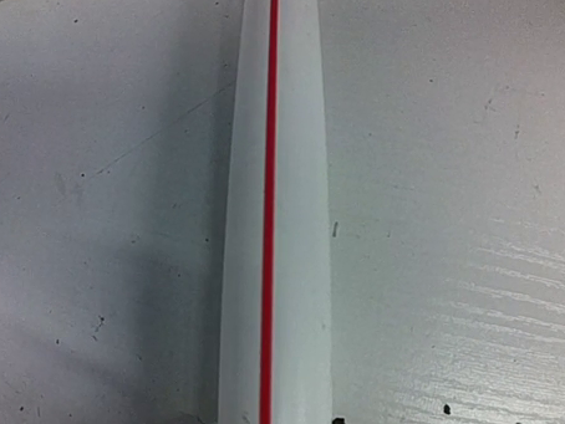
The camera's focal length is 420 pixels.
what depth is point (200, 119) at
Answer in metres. 0.135 metres
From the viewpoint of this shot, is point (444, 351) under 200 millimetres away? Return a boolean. true
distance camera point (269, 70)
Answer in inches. 5.0 inches
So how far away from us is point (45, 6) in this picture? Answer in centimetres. 18.5 centimetres
